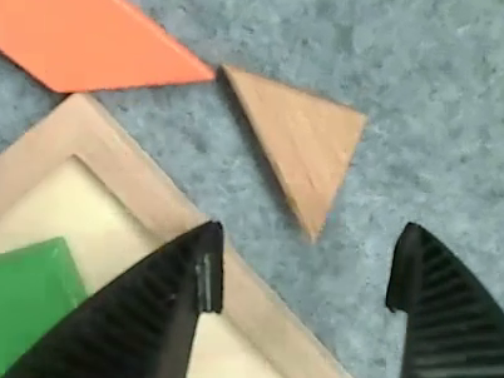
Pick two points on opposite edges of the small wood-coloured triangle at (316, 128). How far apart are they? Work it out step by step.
Real span ≈ 2.4 cm
Opposite edges: (265, 154), (353, 110)
Apparent span = √((353 - 265)² + (154 - 110)²) = 98 px
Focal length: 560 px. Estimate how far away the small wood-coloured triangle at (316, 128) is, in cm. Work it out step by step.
Distance = focal length · real span / apparent span = 560 · 2.4 / 98 = 13.7 cm
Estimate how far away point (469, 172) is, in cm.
14.6
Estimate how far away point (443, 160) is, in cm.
14.4
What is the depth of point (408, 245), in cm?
11.3
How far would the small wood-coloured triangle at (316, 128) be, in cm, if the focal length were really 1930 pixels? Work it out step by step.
Distance = focal length · real span / apparent span = 1930 · 2.4 / 98 = 47.3 cm
